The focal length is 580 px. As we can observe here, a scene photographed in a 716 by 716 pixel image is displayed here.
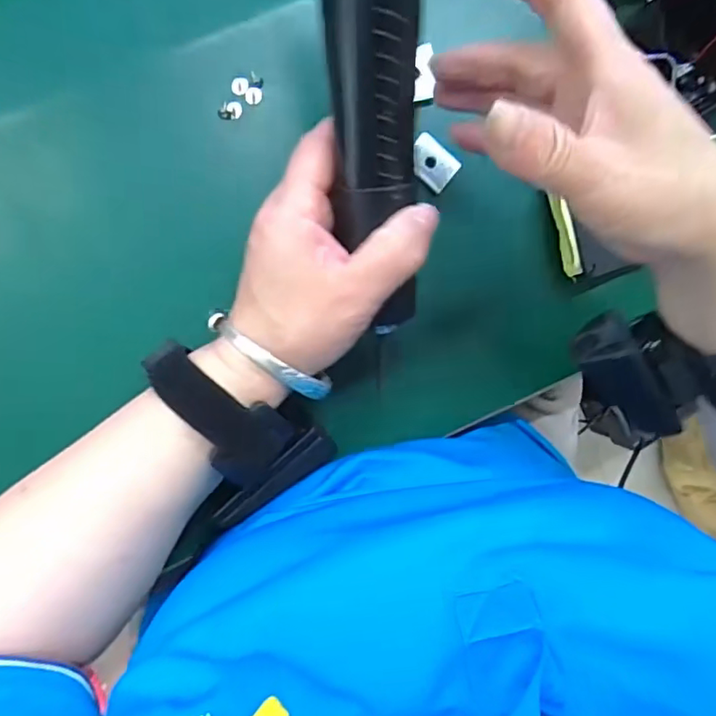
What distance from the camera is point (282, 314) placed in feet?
0.765

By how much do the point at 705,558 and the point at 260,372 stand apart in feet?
0.622

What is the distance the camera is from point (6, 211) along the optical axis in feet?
0.969

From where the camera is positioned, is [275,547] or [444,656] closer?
[444,656]

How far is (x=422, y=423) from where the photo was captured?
34.5 centimetres

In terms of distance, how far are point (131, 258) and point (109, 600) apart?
0.579ft

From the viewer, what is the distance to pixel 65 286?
1.017 feet

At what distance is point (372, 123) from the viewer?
0.730 feet

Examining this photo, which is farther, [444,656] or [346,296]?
[346,296]

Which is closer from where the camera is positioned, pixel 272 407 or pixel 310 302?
pixel 310 302

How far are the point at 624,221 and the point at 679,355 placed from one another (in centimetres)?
9.0

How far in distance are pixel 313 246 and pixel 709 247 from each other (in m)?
0.146

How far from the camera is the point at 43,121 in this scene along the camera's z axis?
29.5 centimetres

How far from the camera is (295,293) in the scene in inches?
9.10

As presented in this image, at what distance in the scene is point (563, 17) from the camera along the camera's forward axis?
21.3 cm

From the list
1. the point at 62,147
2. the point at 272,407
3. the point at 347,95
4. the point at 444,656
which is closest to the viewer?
the point at 444,656

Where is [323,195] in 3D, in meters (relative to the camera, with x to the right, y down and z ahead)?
(-0.014, -0.068, 0.241)

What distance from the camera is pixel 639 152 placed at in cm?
19.8

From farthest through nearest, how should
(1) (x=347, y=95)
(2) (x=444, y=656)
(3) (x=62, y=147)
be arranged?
(3) (x=62, y=147) > (1) (x=347, y=95) > (2) (x=444, y=656)

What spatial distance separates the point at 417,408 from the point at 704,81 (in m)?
0.247

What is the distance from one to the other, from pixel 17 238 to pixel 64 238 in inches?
0.86

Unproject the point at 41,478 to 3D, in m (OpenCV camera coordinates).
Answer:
(-0.142, 0.054, 0.259)

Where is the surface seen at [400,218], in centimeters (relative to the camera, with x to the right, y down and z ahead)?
(1.7, -5.6, 23.2)
